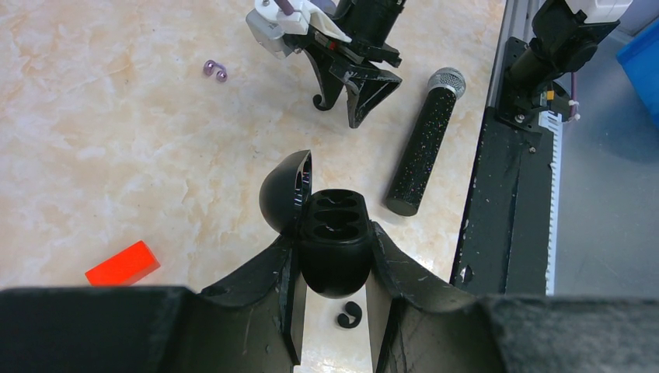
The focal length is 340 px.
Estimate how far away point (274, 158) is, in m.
0.40
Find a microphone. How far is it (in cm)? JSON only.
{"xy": [423, 143], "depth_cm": 41.3}
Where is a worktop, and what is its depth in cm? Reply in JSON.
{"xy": [117, 155], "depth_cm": 35.3}
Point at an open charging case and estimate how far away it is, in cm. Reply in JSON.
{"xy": [334, 225], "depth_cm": 11.9}
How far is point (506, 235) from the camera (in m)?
0.43
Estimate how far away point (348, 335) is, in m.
0.34
